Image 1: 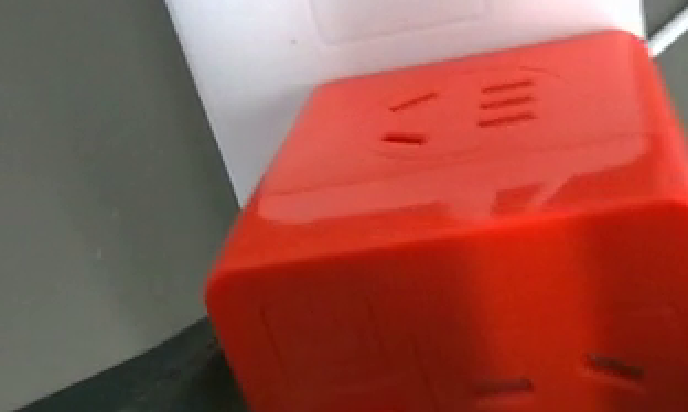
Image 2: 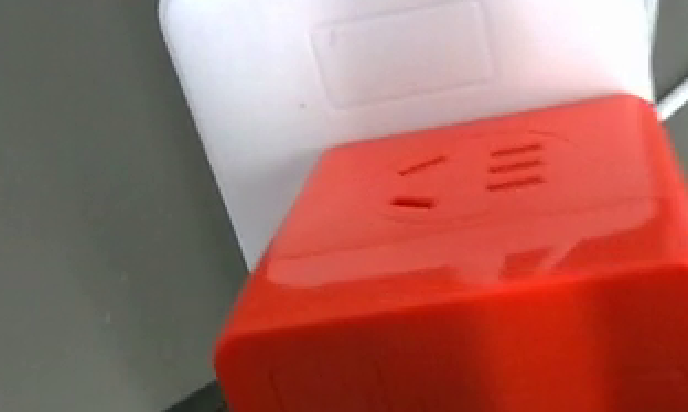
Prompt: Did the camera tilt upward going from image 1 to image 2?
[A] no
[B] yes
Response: B

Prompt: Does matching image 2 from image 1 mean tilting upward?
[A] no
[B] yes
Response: B

